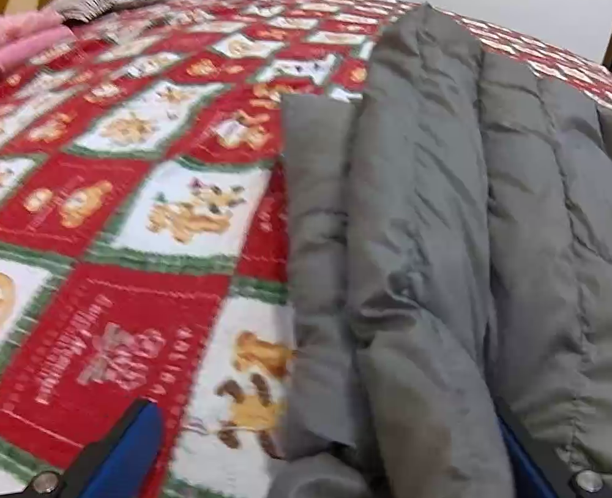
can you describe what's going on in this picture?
a gripper is reaching in over a bed-like surface covered with a patterned patchwork-style cloth in red, white and green with little bears on it. a puffy grey quilted item lies right in front of the gripper, and there's something pink off in the far left corner.
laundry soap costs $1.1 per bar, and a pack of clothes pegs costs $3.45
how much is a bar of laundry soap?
a bar of laundry soap is $1.1.
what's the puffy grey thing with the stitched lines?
it looks like a quilted padded jacket or a similar piece of puffy fabric.
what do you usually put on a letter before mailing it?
a postage stamp
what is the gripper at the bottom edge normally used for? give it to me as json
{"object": "gripper", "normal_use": "grasping and picking up objects"}
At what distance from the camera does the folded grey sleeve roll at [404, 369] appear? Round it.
about 0.08 meters
